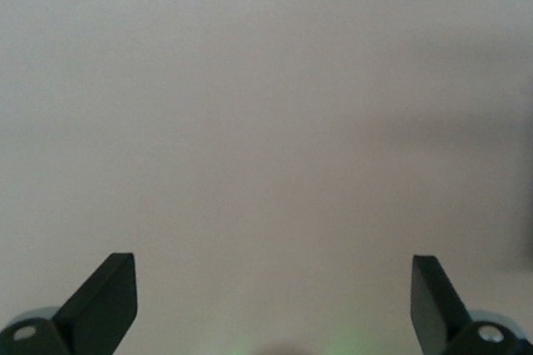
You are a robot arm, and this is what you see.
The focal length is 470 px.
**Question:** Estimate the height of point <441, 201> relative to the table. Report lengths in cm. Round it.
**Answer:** 0 centimeters

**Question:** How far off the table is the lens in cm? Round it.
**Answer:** 58 centimeters

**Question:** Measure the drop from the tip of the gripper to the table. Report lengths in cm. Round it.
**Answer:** 43 centimeters

